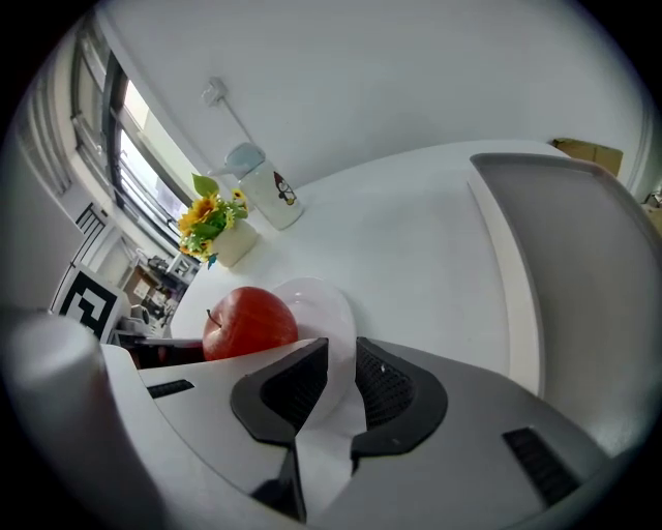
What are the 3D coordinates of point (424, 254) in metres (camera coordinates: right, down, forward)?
(0.088, -0.009, 0.142)

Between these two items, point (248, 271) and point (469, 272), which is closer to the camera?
point (469, 272)

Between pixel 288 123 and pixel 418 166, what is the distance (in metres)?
0.458

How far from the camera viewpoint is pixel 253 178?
0.243m

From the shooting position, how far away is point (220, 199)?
276 mm

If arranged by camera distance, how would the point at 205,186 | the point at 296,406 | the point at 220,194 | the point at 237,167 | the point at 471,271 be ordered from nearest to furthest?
the point at 296,406, the point at 471,271, the point at 237,167, the point at 205,186, the point at 220,194

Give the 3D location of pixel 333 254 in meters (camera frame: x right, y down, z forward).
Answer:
(-0.003, -0.012, 0.203)

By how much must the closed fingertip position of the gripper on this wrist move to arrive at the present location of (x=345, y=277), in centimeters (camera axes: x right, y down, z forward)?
(1.8, -3.7, 6.4)

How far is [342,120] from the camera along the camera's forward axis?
1.255ft

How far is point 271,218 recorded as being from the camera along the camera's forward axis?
0.303 metres

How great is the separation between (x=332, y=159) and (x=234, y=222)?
39.1 cm

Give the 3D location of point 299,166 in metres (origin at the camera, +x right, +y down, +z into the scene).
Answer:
(-0.141, -0.371, 0.532)

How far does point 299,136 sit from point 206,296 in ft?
1.891

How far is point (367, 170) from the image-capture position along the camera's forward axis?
1.077 feet

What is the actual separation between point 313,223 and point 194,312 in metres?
0.394

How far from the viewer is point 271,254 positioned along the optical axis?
286 millimetres

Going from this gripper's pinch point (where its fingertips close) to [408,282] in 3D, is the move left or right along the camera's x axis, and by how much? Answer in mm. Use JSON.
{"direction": "right", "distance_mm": 72}

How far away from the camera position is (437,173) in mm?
210

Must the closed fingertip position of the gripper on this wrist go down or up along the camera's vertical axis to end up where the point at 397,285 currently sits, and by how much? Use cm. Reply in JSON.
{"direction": "up", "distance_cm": 3.3}

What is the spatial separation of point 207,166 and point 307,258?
0.804m

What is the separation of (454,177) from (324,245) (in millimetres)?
227

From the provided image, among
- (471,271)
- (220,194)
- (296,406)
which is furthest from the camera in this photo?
(220,194)

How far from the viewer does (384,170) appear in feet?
0.956

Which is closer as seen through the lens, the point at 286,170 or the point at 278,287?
the point at 278,287

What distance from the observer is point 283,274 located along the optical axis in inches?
8.93

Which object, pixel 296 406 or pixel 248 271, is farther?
pixel 248 271

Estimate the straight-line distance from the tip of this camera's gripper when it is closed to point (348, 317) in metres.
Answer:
0.034
